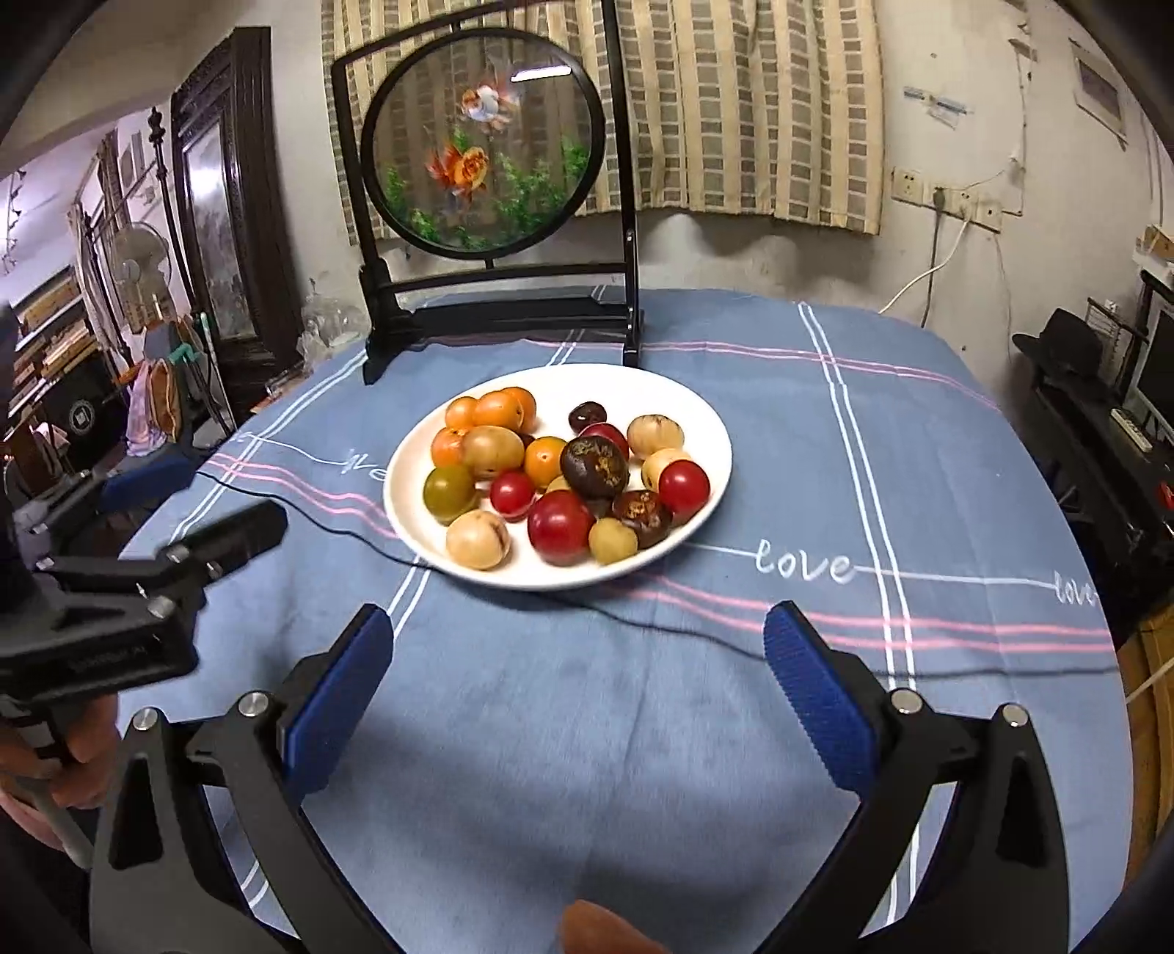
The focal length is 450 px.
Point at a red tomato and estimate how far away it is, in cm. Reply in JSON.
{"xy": [560, 521], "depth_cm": 25.7}
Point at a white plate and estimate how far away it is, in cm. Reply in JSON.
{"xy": [629, 392], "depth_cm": 39.5}
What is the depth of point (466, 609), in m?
0.265
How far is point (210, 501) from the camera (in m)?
0.362
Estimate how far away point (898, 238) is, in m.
0.773
